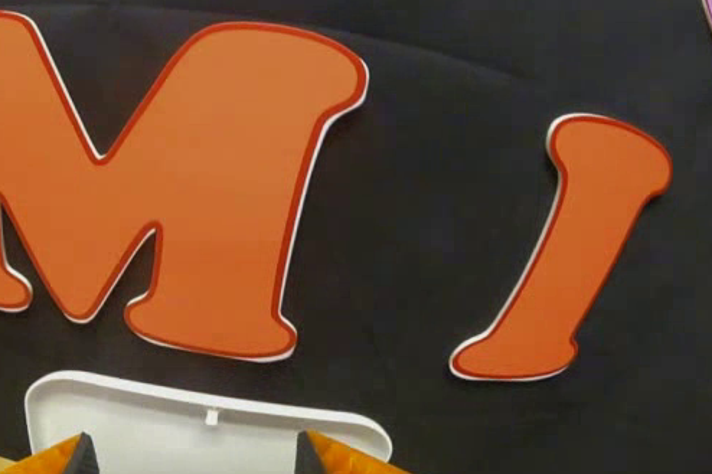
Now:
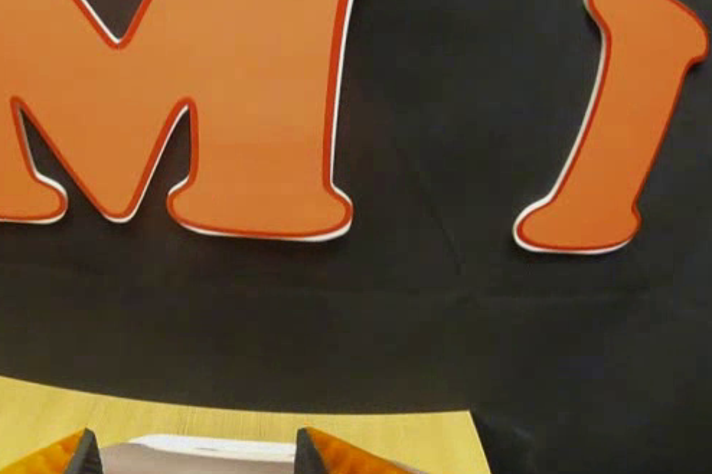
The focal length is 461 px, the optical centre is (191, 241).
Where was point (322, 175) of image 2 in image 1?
[271, 305]
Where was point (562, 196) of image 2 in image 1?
[500, 331]
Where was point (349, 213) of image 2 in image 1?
[293, 341]
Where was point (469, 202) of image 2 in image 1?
[409, 333]
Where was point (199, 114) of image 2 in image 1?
[164, 238]
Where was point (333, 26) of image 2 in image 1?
[298, 170]
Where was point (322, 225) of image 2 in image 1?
[266, 349]
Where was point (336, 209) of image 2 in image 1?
[281, 336]
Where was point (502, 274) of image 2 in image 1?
[435, 398]
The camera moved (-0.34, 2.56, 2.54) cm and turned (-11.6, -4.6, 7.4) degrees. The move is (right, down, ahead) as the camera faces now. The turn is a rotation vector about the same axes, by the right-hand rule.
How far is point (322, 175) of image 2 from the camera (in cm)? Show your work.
Match in image 1: (271, 305)
Lens distortion: too large to triangulate
Estimated depth ~ 30.9 cm
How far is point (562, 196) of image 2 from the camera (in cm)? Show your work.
Match in image 1: (500, 331)
Lens distortion: too large to triangulate
Estimated depth ~ 28.1 cm
